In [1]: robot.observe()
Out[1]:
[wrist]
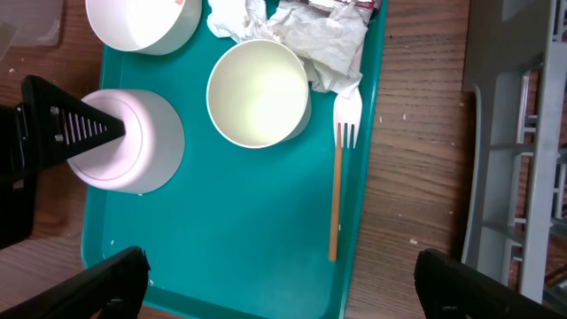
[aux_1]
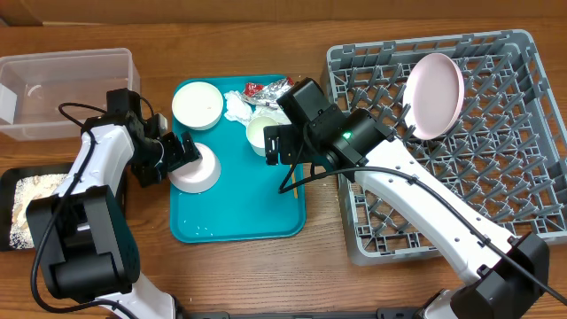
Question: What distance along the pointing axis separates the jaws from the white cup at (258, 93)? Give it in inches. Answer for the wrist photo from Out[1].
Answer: 7.5

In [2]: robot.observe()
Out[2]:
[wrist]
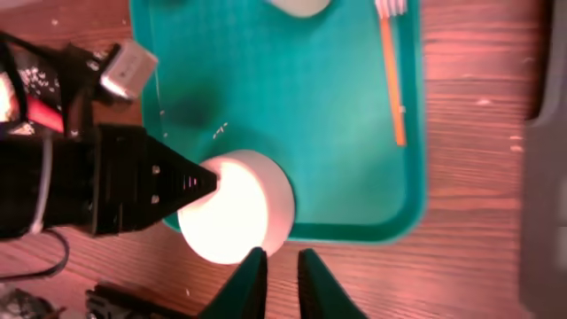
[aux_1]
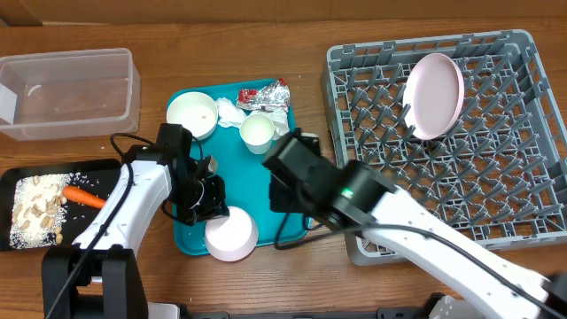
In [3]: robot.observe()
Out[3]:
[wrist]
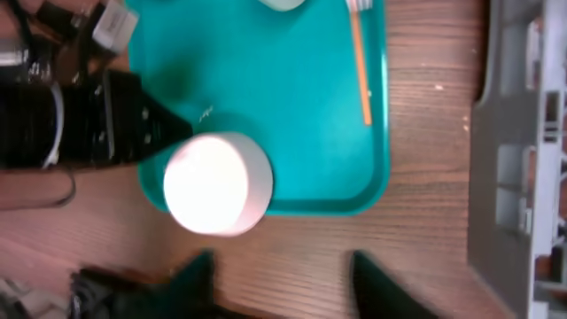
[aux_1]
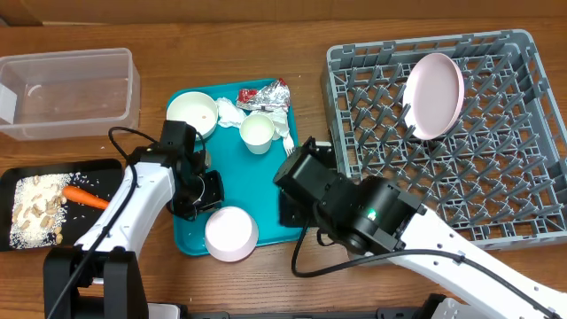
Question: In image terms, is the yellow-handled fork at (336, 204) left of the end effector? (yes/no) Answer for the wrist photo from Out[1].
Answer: no

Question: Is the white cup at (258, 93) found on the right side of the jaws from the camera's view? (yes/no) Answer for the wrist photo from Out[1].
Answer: no

